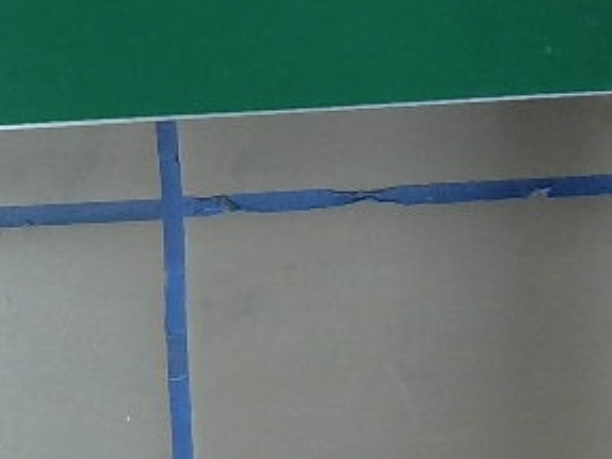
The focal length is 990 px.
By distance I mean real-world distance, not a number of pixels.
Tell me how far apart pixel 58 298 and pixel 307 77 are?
0.552 ft

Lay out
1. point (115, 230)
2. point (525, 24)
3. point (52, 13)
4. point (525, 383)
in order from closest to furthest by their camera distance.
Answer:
point (52, 13)
point (525, 24)
point (115, 230)
point (525, 383)

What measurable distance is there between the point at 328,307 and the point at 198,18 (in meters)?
0.168

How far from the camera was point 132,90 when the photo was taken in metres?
0.384

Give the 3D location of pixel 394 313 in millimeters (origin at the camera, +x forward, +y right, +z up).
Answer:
(495, 42, -41)

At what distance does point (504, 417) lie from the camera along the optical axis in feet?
1.683

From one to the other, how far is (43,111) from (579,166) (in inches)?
10.28

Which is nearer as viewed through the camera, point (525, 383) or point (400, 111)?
point (400, 111)

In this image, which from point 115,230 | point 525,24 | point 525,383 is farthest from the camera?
point 525,383

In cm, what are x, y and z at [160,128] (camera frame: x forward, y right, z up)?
(46.1, -6.8, 4.8)

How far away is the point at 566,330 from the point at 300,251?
0.138 metres

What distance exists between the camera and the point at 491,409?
51.1 centimetres

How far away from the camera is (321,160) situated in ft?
1.560

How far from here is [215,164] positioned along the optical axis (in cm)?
46.8

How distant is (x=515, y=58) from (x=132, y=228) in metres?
0.189

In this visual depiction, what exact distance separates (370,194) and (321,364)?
0.286 feet

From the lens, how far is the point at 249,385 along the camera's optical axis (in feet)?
1.606

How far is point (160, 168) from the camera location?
0.464 metres

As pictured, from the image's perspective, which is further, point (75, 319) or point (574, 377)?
point (574, 377)

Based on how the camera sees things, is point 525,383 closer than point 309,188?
No

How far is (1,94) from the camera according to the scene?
1.233ft

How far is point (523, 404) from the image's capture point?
51.3 cm

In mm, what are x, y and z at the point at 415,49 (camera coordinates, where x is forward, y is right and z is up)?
(400, 43, 72)
